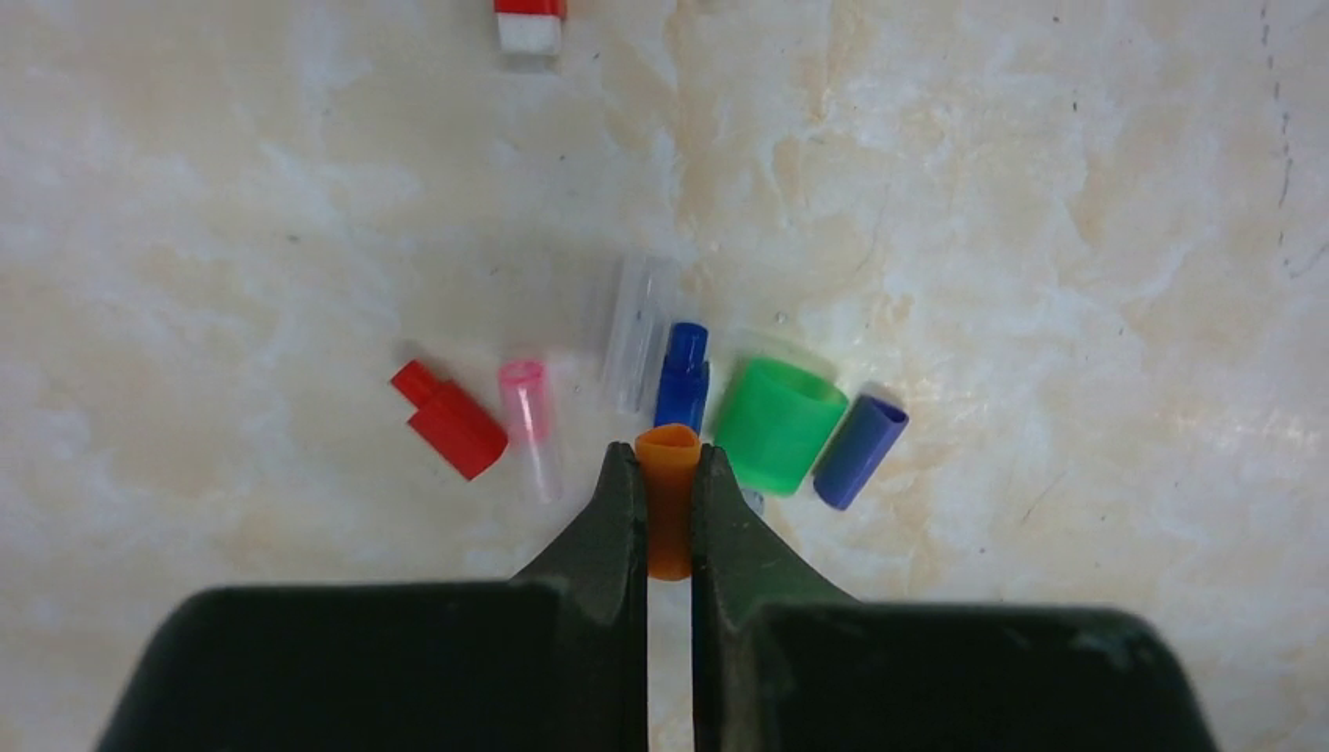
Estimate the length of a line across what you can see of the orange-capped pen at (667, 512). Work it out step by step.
True size ≈ 3.0 cm
Edge pixels: (667, 425), (667, 580)
Size in pixels = 580 - 425 = 155 px
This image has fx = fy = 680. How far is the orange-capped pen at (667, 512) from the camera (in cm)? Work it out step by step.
Depth = focal length * true size / size in pixels = 680 * 3.0 / 155 = 13.2 cm
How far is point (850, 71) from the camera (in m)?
0.14
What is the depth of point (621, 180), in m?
0.16
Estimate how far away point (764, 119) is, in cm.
15.0
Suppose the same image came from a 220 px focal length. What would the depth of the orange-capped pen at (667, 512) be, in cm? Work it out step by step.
Depth = focal length * true size / size in pixels = 220 * 3.0 / 155 = 4.3 cm
